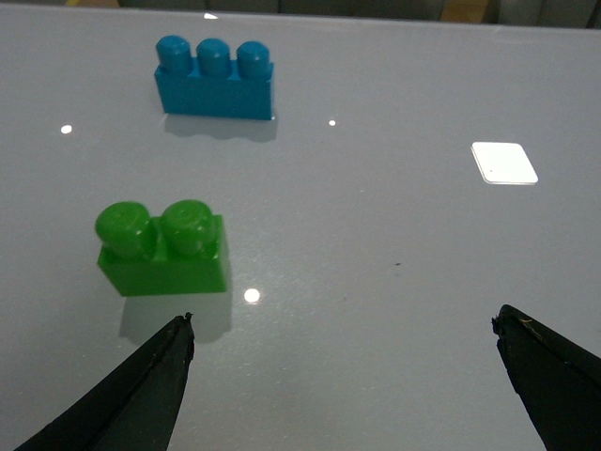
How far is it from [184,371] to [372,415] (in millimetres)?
137

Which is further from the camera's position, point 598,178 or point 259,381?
point 598,178

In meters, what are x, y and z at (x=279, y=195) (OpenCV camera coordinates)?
(-0.016, -0.027, 0.287)

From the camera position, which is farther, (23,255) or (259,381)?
(23,255)

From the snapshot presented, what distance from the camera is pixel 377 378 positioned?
0.681ft

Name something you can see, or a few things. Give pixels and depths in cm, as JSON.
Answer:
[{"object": "green brick", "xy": [164, 248], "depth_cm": 19.8}, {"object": "blue brick", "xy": [214, 79], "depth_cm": 30.6}]

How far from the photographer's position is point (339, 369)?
0.688ft

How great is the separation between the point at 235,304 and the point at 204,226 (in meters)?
0.061

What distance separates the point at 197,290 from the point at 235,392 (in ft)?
0.208

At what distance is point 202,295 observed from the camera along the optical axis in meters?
0.231

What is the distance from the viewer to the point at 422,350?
219 mm

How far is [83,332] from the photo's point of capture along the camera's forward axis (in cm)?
21.4

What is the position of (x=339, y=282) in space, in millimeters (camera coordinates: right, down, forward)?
(25, 33, 243)

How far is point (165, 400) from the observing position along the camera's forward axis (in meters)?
0.083

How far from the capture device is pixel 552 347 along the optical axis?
81mm

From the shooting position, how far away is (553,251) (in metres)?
0.271

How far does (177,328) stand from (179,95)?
0.278 metres

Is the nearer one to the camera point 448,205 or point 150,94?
point 448,205
